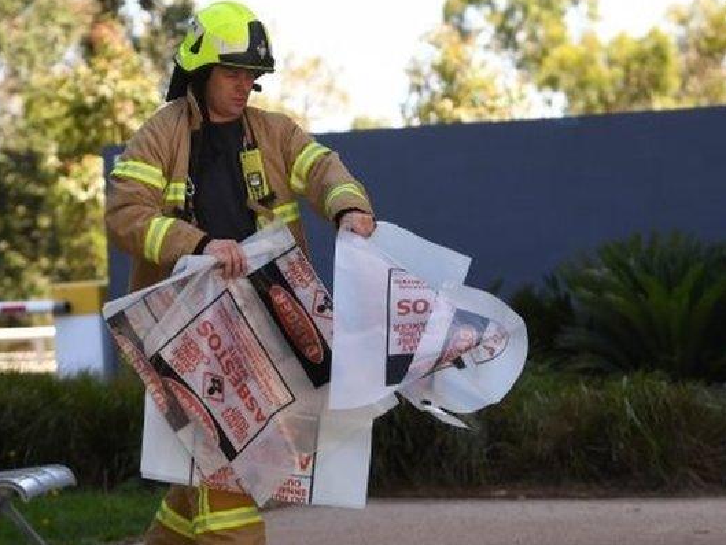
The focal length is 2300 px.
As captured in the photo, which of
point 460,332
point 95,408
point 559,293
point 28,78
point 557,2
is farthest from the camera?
point 557,2

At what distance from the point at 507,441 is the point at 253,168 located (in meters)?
4.81

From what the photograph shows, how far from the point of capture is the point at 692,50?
227ft

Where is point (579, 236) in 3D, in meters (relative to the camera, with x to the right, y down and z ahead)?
(1.52, -0.25, 16.12)

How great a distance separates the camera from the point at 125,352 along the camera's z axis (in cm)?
676

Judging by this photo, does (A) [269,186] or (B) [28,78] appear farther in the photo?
(B) [28,78]

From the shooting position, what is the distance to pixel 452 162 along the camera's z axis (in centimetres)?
1640

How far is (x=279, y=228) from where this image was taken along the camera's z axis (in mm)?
6869

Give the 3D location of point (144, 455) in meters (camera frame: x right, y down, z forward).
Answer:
(-0.65, 0.55, 6.85)

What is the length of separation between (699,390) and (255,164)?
5.08 metres

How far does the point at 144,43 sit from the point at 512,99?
22245 mm

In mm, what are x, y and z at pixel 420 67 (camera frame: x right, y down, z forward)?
(1525, -5415, 60979)

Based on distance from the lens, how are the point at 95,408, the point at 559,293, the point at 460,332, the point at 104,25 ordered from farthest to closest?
the point at 104,25 → the point at 559,293 → the point at 95,408 → the point at 460,332

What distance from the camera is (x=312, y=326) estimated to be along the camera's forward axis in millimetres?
6868

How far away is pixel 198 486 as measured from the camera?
22.3ft

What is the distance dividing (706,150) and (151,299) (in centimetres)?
977

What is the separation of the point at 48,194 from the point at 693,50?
26094 millimetres

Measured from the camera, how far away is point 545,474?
450 inches

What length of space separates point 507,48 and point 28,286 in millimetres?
30984

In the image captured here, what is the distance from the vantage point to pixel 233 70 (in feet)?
22.5

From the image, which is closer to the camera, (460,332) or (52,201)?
(460,332)

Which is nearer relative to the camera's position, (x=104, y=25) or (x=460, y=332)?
(x=460, y=332)

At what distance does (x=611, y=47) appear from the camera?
232ft
